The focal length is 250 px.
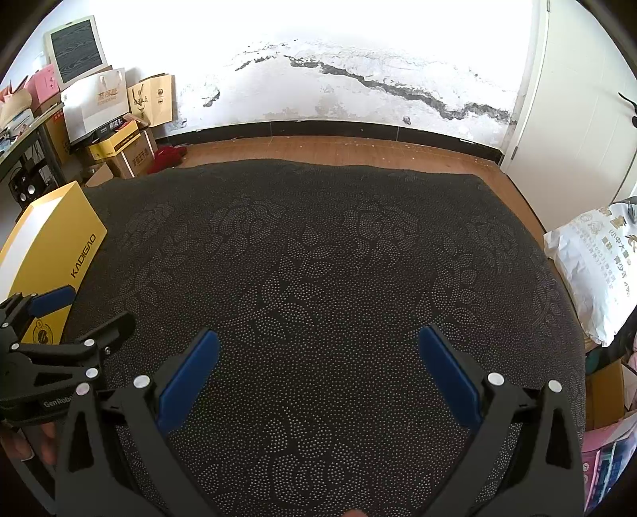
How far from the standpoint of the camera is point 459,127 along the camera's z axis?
1220 mm

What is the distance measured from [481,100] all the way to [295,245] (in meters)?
1.642

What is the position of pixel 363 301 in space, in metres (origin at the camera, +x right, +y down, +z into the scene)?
(0.039, 0.037, 0.218)

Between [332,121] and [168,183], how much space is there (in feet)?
4.085

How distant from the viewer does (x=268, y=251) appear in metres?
0.253

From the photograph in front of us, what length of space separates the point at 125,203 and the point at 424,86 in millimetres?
1522

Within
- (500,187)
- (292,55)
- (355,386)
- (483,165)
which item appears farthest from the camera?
(483,165)

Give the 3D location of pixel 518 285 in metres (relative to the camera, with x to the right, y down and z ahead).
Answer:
(0.241, 0.030, 0.224)

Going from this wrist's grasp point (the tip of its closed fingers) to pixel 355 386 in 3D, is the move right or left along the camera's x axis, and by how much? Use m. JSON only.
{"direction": "right", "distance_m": 0.026}

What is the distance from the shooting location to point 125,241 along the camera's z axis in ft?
0.872

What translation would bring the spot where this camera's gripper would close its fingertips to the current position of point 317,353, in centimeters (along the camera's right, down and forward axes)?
(-0.4, 3.9, 6.0)

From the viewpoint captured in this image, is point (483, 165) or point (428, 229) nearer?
point (428, 229)

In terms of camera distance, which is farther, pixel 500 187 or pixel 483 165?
pixel 483 165

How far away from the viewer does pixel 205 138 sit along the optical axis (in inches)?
54.73

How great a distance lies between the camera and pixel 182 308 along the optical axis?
0.210 m

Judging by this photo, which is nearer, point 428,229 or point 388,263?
point 388,263

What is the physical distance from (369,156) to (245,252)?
119.6 cm

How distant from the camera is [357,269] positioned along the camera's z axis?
240 mm

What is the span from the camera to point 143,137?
104.7 centimetres

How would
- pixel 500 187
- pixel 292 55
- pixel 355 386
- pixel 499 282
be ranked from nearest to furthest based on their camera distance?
pixel 355 386 < pixel 499 282 < pixel 292 55 < pixel 500 187

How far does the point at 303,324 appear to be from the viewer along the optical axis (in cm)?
20.5

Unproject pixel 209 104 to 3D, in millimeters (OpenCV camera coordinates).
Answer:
(-712, -999, 1200)

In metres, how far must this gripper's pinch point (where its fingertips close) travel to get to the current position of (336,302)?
0.089

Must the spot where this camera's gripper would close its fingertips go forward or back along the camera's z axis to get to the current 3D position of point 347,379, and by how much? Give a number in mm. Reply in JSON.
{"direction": "forward", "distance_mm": 46}

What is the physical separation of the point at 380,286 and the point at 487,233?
0.189 m

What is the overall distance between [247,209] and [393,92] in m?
1.346

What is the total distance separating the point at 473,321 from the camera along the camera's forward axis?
0.663ft
